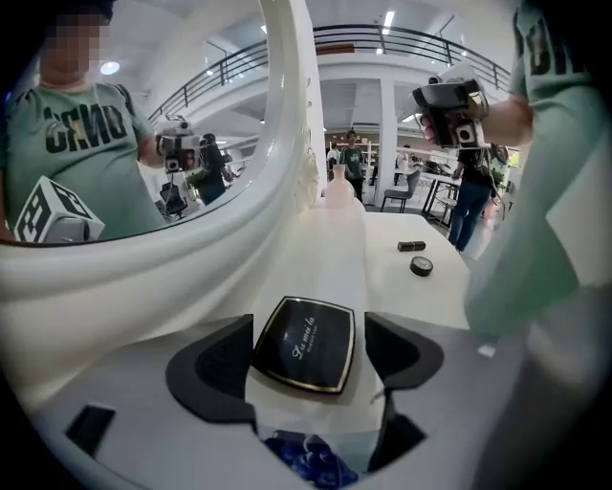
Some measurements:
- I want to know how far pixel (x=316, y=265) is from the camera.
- 18.9 centimeters
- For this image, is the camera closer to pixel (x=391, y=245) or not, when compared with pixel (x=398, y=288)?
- no
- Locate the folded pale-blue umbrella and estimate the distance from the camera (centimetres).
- The camera can't see the folded pale-blue umbrella from here.
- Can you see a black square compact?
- yes
